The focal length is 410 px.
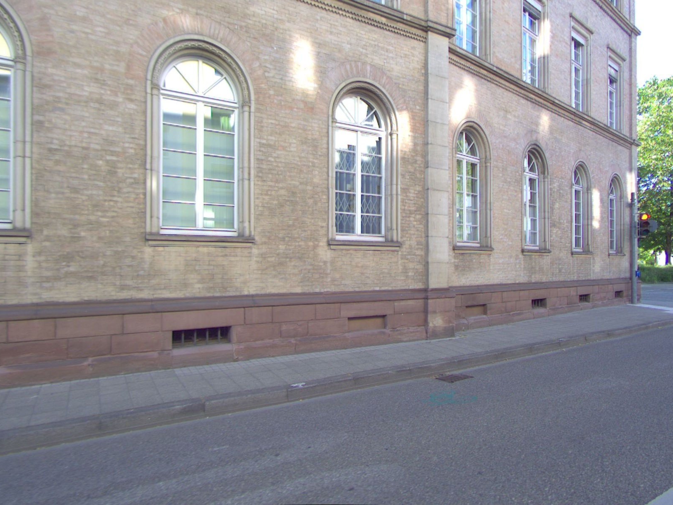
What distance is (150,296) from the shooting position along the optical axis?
18.9ft

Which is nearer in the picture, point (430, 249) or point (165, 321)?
point (165, 321)

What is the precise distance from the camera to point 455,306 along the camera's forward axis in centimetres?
910

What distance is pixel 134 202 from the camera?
18.6 ft

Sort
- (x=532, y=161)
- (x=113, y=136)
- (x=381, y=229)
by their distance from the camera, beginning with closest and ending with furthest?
(x=113, y=136), (x=381, y=229), (x=532, y=161)

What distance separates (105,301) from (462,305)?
7.18 metres

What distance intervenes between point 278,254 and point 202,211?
1437mm

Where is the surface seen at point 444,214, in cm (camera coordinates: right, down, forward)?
(219, -74, 844)

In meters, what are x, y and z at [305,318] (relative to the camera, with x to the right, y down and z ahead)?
(-0.51, 1.05, 6.86)

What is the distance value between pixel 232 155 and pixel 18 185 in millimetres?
2823

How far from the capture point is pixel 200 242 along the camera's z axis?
19.9 ft

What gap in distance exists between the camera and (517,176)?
11.0 m

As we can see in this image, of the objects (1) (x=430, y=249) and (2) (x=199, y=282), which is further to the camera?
(1) (x=430, y=249)

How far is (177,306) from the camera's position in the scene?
19.2 ft

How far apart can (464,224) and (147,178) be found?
287 inches

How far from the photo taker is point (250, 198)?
6.46 m

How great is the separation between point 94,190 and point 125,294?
4.55 ft

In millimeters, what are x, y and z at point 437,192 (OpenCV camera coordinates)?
(2016, -1150, 8325)

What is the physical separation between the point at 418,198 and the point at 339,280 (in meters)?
2.33

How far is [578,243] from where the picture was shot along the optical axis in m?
13.9

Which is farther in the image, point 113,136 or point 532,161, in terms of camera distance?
point 532,161

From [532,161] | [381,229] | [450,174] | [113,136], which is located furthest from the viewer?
[532,161]

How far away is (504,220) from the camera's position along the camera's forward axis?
34.7 ft
